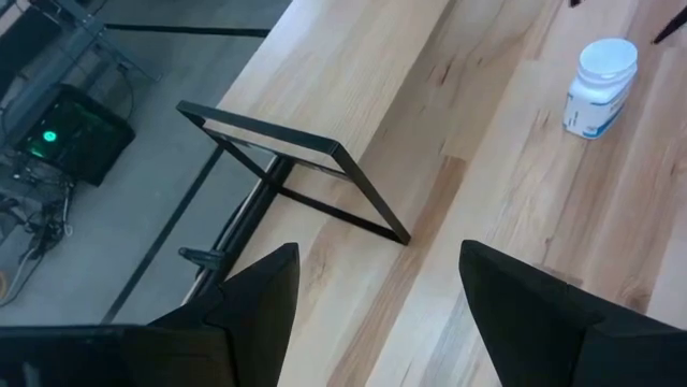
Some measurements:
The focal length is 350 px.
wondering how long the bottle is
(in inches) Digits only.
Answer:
3.5
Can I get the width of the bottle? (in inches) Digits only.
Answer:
1.8
